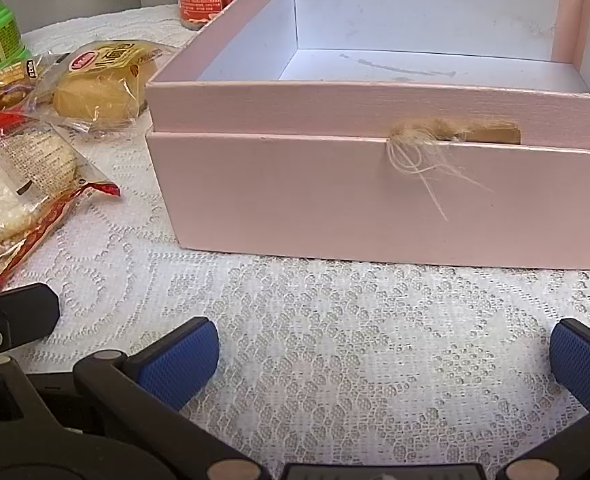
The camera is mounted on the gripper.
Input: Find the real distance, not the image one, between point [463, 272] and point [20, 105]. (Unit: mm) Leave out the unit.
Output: 271
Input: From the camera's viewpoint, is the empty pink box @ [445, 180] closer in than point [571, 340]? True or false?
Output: False
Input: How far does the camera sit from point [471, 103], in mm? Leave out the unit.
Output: 133
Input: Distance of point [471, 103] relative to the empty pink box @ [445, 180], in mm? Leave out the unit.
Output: 26
